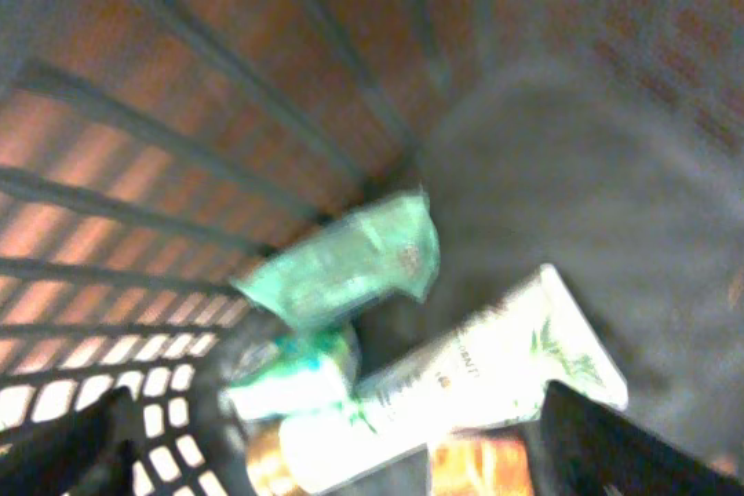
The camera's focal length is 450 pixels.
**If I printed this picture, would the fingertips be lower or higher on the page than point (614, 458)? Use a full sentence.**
In the picture, the fingertips appear higher than point (614, 458).

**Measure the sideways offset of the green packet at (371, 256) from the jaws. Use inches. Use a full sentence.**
The left/right displacement of the green packet at (371, 256) relative to the tool tip is 0.7 inches right.

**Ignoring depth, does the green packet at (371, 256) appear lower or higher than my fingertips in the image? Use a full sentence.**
In the image, the green packet at (371, 256) appears higher than the fingertips.

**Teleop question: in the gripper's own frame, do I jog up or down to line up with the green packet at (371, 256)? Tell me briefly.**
Shift down.

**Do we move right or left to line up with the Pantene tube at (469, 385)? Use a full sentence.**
For alignment with the Pantene tube at (469, 385), the direction of travel is right.

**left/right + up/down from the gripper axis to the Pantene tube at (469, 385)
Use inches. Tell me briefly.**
Go 2.9 inches right and 4.5 inches down.

